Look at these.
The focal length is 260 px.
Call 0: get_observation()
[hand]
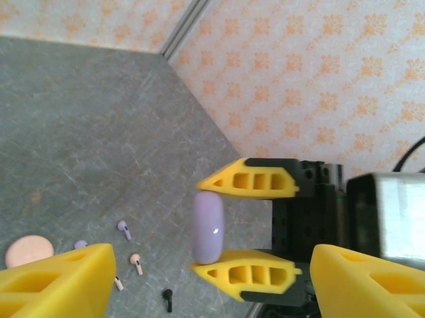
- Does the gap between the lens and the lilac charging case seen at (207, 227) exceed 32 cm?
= no
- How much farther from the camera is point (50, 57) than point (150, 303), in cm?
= 16.3
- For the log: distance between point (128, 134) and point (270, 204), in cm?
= 44.3
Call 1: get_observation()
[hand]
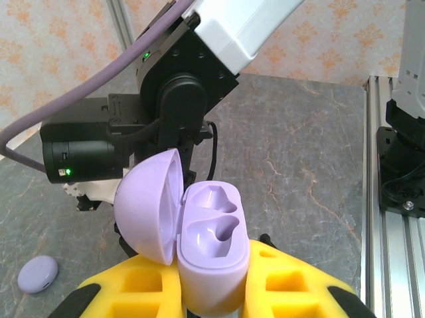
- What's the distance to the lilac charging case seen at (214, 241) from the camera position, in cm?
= 7.5
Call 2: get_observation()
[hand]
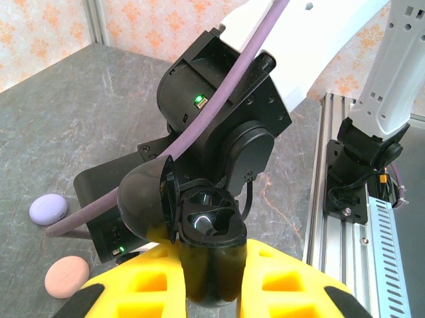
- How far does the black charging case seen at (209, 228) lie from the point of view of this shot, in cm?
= 8.0
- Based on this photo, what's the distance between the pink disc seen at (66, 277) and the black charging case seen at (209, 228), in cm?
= 31.5
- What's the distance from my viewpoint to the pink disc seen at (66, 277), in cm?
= 31.4
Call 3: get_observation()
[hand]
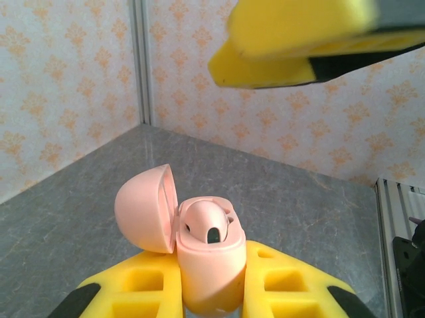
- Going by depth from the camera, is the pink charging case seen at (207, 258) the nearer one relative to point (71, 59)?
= yes
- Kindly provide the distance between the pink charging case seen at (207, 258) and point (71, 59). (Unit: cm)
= 68.8
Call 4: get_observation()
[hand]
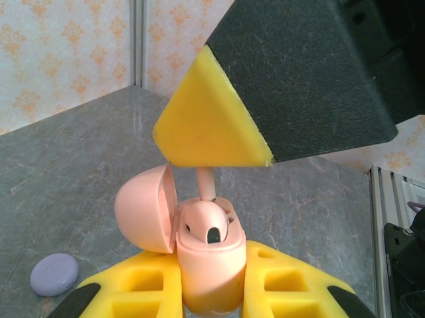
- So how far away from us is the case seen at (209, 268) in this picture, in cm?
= 6.7
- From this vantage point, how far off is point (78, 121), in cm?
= 59.6
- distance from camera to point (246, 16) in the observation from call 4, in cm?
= 6.0
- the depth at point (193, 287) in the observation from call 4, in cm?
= 6.8
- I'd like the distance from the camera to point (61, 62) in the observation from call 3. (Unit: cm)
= 59.2
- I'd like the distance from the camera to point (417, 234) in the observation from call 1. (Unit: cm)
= 36.6
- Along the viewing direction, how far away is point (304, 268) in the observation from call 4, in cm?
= 6.8
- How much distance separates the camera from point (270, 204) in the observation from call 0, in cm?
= 75.8
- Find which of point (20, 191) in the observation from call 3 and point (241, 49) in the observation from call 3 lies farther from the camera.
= point (20, 191) in the observation from call 3
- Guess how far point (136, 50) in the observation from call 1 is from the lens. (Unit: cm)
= 14.8
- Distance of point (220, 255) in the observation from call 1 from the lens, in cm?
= 7.1
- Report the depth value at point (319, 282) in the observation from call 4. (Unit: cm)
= 6.1
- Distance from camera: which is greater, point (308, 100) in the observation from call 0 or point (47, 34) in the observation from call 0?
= point (308, 100) in the observation from call 0
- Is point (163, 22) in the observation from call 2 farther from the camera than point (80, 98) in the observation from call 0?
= yes
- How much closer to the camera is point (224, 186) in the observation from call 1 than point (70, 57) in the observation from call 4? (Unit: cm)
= 51.5
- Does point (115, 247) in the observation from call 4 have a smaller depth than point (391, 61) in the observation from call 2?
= no
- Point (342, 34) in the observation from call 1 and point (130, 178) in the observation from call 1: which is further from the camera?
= point (342, 34) in the observation from call 1
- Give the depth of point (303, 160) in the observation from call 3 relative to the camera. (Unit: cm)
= 74.0
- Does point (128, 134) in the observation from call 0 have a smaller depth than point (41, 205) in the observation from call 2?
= no
